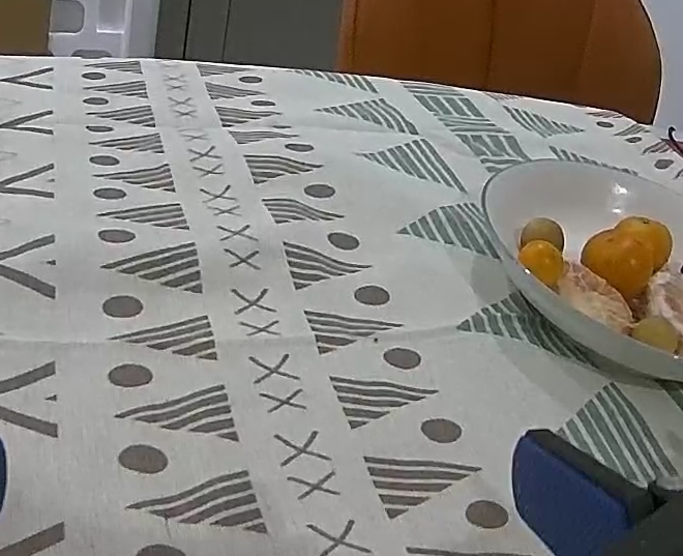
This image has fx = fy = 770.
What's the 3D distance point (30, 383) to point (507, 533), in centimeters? About 19.6 cm.
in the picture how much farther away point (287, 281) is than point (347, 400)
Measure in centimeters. About 6.0 cm.
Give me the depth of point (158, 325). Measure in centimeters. About 33.7 cm.
